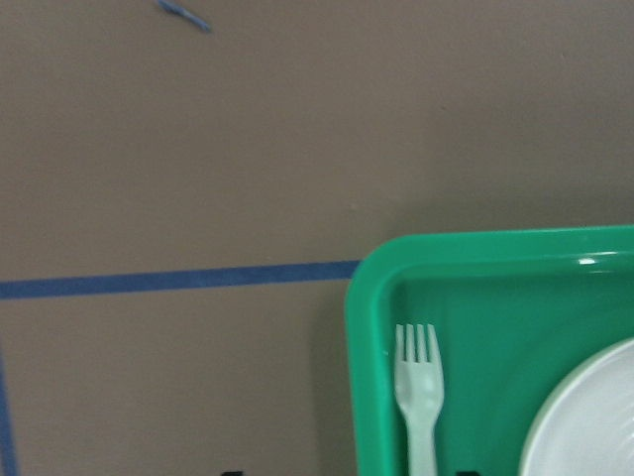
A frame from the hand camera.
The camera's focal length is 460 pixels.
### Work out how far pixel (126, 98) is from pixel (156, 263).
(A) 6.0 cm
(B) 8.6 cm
B

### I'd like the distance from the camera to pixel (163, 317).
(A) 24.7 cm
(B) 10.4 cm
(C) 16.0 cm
A

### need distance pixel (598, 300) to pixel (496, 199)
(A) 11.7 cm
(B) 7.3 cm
B

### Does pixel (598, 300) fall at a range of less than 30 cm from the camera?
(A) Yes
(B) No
A

